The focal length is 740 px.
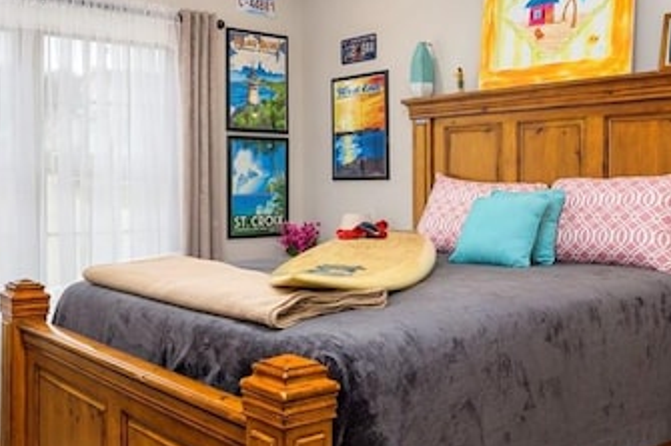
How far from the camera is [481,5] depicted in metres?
3.88

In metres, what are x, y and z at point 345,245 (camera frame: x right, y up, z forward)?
(0.03, -0.08, 2.79)

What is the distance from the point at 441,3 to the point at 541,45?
2.48 feet

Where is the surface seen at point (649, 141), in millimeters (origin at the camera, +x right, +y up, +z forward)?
(1319, 352, 3174)

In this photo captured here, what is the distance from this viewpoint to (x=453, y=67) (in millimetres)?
4044

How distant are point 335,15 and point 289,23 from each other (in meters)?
0.35

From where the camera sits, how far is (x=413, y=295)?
2.21m

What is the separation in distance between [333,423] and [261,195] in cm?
322

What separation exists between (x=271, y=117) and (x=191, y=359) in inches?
119

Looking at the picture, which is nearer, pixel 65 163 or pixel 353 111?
pixel 65 163

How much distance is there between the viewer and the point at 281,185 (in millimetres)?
4849

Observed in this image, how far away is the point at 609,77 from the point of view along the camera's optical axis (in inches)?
128

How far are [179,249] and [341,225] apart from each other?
1.01 m

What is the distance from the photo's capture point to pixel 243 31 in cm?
459

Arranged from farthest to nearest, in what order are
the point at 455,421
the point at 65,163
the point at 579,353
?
the point at 65,163, the point at 579,353, the point at 455,421

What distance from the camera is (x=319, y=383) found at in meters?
1.50

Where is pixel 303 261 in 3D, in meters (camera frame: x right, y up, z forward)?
(-0.11, -0.13, 2.55)

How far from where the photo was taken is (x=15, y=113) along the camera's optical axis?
3633 mm

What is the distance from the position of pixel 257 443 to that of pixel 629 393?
141 centimetres

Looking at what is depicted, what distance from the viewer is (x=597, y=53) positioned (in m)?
3.37

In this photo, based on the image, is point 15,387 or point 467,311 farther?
point 15,387

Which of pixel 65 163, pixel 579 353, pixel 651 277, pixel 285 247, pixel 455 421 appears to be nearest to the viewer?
pixel 455 421

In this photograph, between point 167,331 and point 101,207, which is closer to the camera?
point 167,331
